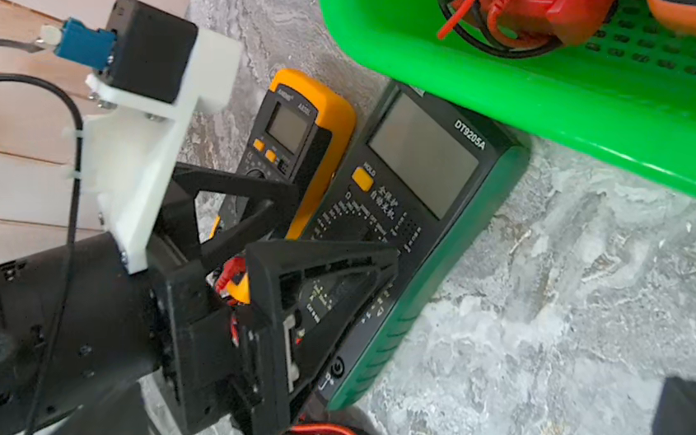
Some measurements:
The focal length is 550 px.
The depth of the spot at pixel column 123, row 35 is 20.1 cm.
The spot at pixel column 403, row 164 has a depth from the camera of 29.4 cm.
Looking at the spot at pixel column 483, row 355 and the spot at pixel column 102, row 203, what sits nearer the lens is the spot at pixel column 102, row 203.
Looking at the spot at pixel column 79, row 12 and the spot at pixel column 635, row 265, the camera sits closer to the spot at pixel column 635, row 265.
